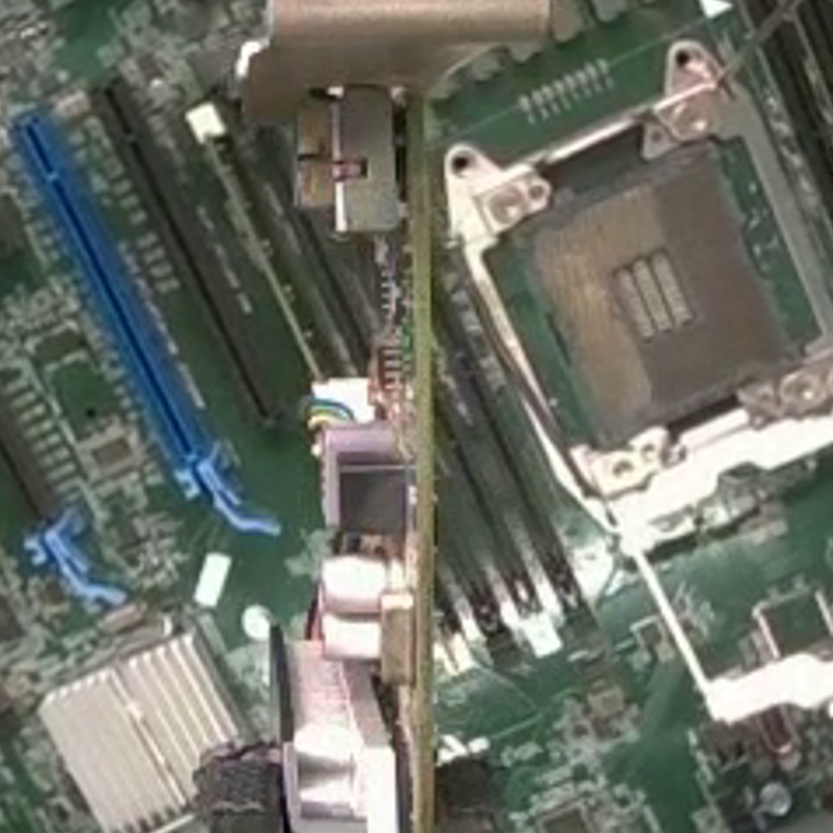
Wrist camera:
- Someone directly behind the camera, looking where it looks, wants to face the finned silver heatsink. Should they turn right or left?
- Left
- If the motherboard at x=827, y=691 is the target, which direction of camera turn would worsen the aim, left or right?
- Left
- Is it true that the finned silver heatsink is anywhere but the left half of the image?
- No
